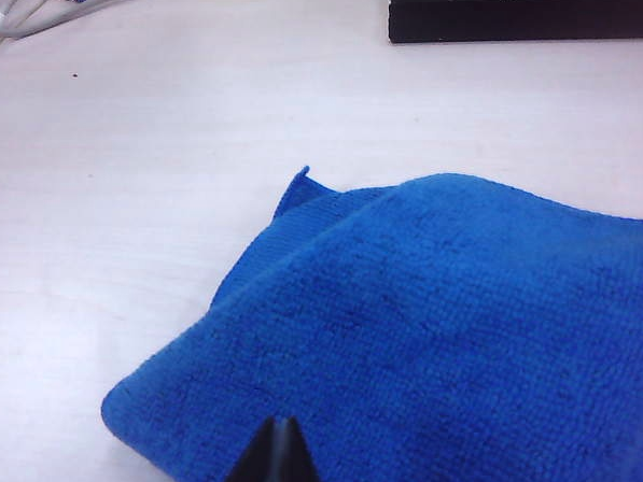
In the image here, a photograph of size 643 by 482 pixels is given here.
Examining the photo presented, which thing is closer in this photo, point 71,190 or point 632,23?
point 71,190

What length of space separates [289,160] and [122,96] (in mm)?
143

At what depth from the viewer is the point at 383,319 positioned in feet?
0.437

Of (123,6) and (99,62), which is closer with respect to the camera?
(99,62)

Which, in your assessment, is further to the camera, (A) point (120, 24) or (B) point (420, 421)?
(A) point (120, 24)

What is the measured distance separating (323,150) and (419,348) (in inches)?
6.55

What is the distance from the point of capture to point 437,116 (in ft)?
0.922

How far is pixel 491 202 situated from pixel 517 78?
0.177 metres

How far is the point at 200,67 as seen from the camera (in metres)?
0.346

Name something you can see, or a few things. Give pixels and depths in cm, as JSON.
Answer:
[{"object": "rag", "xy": [437, 321], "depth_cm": 12.8}]

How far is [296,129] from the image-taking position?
28.9cm

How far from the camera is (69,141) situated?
30.6 cm

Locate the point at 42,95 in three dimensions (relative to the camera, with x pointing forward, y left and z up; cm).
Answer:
(34.6, 19.6, 10.3)

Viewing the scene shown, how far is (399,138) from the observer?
27.3 cm

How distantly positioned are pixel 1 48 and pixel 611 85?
449 mm

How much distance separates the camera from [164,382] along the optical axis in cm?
15.1

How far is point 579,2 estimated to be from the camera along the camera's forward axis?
30.0 centimetres

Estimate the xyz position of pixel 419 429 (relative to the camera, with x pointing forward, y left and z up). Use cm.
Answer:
(12.5, -2.5, -4.8)
